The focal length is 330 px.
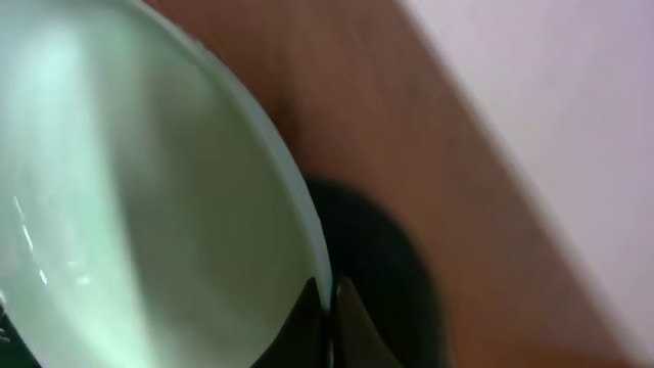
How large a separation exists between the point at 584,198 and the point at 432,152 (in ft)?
1.060

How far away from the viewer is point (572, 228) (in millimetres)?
596

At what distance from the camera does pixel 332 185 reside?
335 mm

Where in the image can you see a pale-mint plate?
[144, 205]

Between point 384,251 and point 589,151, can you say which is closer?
point 384,251

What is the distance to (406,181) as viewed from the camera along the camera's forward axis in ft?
1.289

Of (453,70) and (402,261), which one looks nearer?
(402,261)

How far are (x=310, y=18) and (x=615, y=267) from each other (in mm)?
679

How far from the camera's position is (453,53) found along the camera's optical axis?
0.486 m

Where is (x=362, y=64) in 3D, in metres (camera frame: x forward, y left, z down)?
(0.391, -0.045, -0.139)

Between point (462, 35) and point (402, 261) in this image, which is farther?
point (462, 35)

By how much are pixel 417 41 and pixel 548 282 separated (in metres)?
0.422

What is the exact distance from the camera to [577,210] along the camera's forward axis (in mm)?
570

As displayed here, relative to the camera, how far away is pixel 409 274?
1.197 ft

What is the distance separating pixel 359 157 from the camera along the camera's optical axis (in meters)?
0.361

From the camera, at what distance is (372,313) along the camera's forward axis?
1.083 ft

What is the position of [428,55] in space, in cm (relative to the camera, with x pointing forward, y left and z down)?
(46.3, -14.7, -17.8)

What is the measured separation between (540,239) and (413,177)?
0.289m
